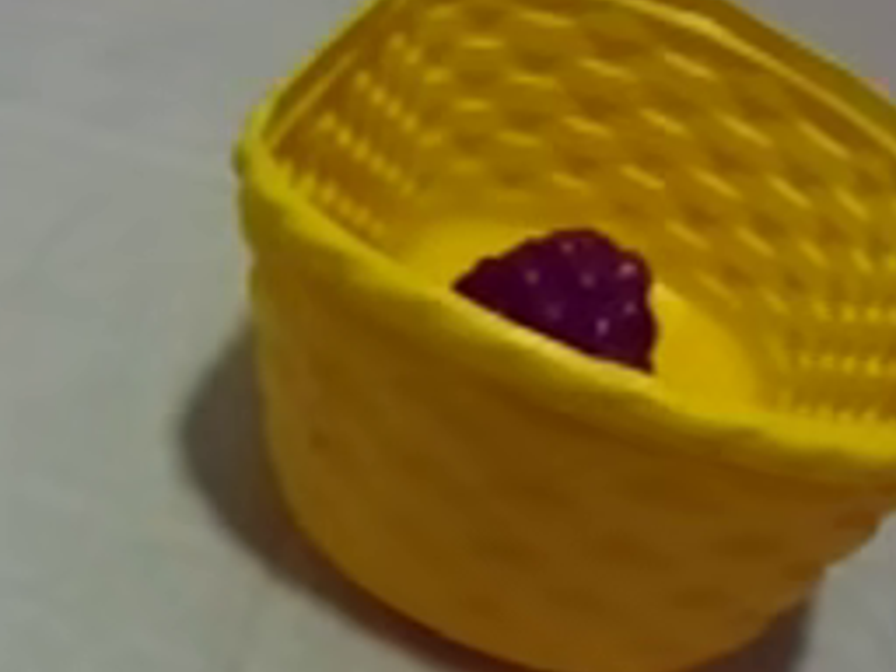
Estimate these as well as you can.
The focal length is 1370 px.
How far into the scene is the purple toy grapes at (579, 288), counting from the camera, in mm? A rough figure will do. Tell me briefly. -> 370 mm, roughly.
